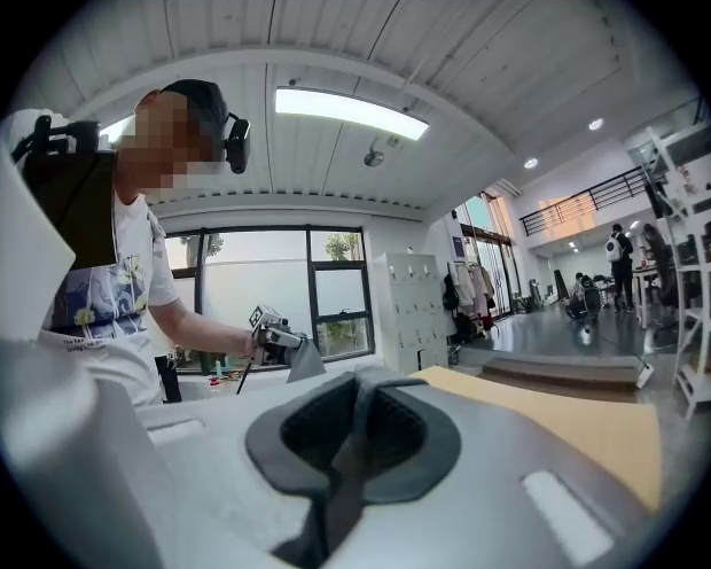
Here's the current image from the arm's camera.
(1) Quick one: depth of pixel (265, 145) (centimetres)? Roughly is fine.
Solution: The camera is 144 centimetres from pixel (265, 145).
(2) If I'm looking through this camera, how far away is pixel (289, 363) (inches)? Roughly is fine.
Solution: About 16 inches from the camera.
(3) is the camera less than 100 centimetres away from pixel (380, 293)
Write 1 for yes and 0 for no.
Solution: 0
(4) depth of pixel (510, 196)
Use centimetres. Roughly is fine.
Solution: It's 491 centimetres away.
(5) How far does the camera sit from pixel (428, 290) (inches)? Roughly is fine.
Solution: It's about 94 inches away.
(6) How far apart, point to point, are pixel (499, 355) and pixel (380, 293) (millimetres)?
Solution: Looks like 1990 millimetres.
